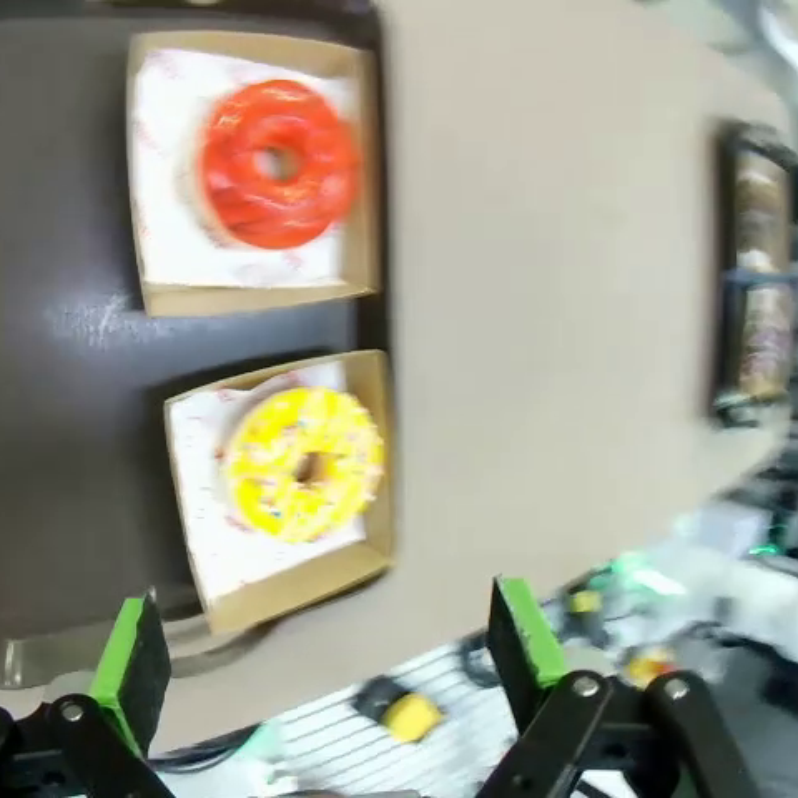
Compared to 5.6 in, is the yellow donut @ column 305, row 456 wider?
no
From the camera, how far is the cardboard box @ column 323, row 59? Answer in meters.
approximately 0.306 m
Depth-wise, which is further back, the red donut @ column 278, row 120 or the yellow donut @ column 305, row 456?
the yellow donut
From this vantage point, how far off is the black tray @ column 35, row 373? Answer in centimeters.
approximately 29.1 cm
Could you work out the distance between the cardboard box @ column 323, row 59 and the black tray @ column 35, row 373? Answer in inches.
approximately 9.3 in
